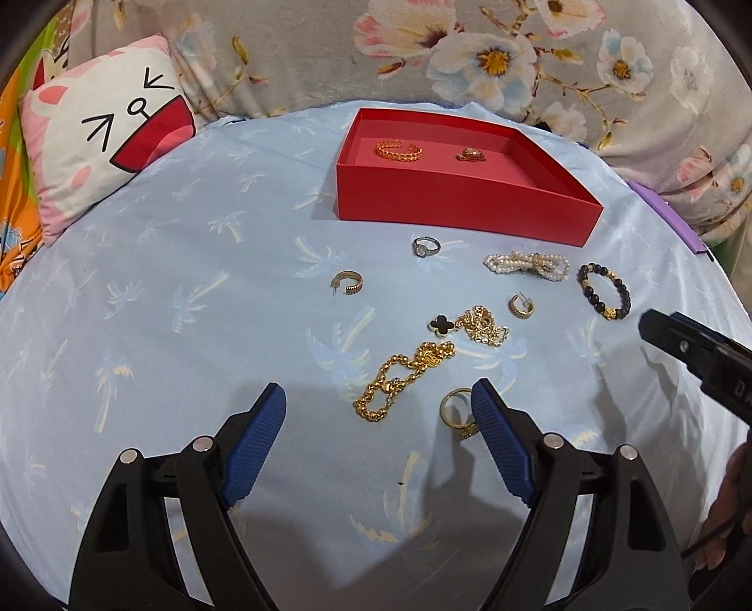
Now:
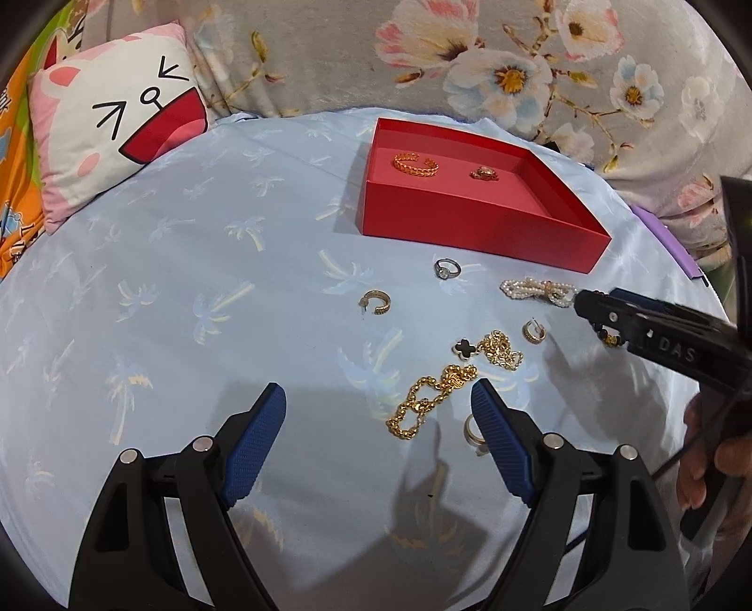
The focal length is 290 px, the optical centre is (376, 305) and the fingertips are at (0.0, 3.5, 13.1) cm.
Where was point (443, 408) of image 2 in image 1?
[415, 388]
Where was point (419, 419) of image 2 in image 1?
[388, 400]
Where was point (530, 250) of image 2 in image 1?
[518, 225]
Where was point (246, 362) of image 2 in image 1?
[220, 348]
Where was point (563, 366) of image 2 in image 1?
[555, 342]
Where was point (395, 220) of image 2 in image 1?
[374, 203]
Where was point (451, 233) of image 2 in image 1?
[433, 213]
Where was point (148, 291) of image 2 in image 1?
[134, 288]
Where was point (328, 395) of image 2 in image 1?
[295, 378]
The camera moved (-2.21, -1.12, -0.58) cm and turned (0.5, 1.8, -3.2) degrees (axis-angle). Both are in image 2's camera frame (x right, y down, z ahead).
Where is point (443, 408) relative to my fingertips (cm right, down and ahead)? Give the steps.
In image 1: (415, 388)
Lens distortion: too large to triangulate
Depth ≈ 14.1 cm
Right of the camera ≈ 3.5 cm
Down from the camera ≈ 5.3 cm
Offset = (right, down, depth) - fingertips = (3.5, 5.3, 14.1) - (0.0, 3.5, 13.1) = (3.5, 1.8, 1.0) cm
Would the fingertips close on that exact spot? no
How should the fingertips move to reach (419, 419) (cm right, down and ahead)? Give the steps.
In image 1: (388, 400)
Lens distortion: small
Without the rotation = (388, 400) rotated by (-0.5, -1.8, 3.2) degrees = (374, 403)
Shift in x = 374 - 419 = -45 px
Pixels from centre = 374 - 376 = -2 px
Depth = (focal length * move right - pixels from centre * move ahead) / shift = (290 * (-2.21) - (-2) * (-0.58)) / (-45) = (-640.9 - 1.16) / (-45) = -642.06 / (-45) = 14.3 cm
Right of the camera ≈ 2.2 cm
Down from the camera ≈ 6.0 cm
Offset = (right, down, depth) - fingertips = (2.2, 6.0, 14.3) - (0.0, 3.5, 13.1) = (2.2, 2.5, 1.2) cm
Would the fingertips close on that exact spot? no
